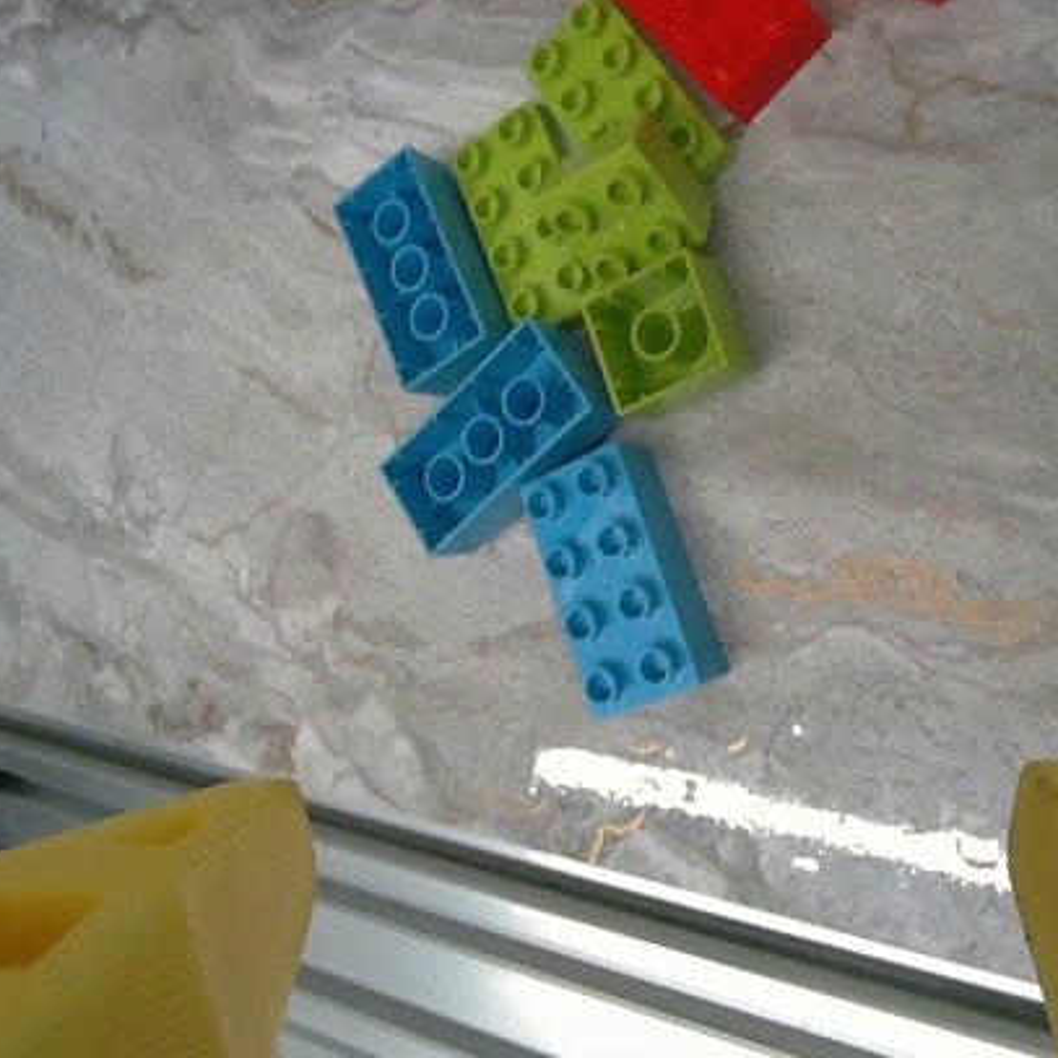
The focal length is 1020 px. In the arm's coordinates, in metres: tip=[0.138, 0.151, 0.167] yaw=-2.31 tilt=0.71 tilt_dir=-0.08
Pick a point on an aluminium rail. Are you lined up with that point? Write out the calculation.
Aluminium rail: at (593, 957)
Spot straight below the gripper: (979, 646)
Error right in the picture ≈ -0.105 m
Error up in the picture ≈ -0.087 m
Picture right, in the arm's axes = (cos(yaw), sin(yaw)) = (cos(-2.31), sin(-2.31)) = (-0.674, -0.739)
Picture up, in the arm's axes = (-sin(yaw), cos(yaw)) = (0.739, -0.674)
Move = error right · picture right + error up · picture up = -0.105 · (-0.674, -0.739) + (-0.087) · (0.739, -0.674) = (0.006, 0.136) m
Target = tip + move = (0.138, 0.151) + (0.006, 0.136) = (0.144, 0.287) m
Distance to move = √(0.006² + 0.136²) = 0.136 m
Lined up (within 0.02 m)? 0.136 ≥ 0.02, so no
